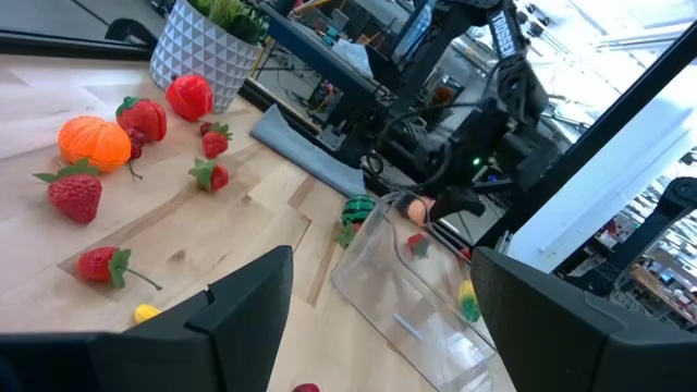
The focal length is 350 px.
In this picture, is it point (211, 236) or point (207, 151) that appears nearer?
point (211, 236)

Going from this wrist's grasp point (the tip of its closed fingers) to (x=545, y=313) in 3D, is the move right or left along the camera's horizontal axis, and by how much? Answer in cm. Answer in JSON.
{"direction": "right", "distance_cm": 3.0}

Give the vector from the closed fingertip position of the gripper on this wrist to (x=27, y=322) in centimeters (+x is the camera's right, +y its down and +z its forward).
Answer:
(-16.9, 4.1, 6.2)

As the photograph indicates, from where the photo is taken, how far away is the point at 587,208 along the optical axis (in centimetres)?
228.2

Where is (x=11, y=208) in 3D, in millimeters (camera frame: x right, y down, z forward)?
(-202, 5, 207)

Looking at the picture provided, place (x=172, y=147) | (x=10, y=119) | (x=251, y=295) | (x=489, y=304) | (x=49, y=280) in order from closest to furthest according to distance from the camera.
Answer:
(x=251, y=295), (x=489, y=304), (x=49, y=280), (x=10, y=119), (x=172, y=147)

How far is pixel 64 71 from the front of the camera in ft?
1.078

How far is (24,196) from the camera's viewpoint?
217 millimetres

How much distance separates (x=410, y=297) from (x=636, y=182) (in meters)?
2.549

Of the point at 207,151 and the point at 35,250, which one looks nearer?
the point at 35,250

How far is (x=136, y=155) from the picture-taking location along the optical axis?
11.75 inches

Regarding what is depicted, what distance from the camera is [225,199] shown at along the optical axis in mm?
326

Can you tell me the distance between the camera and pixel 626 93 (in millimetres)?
628

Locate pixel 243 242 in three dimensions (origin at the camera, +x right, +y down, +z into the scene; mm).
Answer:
(-92, 36, 299)

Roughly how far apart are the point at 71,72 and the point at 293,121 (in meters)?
0.327

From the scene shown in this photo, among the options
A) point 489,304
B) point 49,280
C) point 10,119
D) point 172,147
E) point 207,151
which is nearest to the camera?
point 489,304

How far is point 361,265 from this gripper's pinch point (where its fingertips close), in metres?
0.269

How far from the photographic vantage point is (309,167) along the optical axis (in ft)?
1.567

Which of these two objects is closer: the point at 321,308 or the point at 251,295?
the point at 251,295

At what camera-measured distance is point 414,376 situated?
0.296m

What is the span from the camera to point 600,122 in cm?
65.0

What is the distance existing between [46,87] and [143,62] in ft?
0.537

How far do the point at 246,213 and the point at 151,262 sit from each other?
0.344 feet

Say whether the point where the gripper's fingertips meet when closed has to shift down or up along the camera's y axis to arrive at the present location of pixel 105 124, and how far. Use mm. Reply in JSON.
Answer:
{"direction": "up", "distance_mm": 76}

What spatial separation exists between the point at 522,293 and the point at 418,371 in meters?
0.257

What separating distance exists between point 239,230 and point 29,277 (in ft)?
0.464

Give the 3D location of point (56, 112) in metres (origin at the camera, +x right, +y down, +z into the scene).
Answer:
(-0.240, -0.071, 0.284)
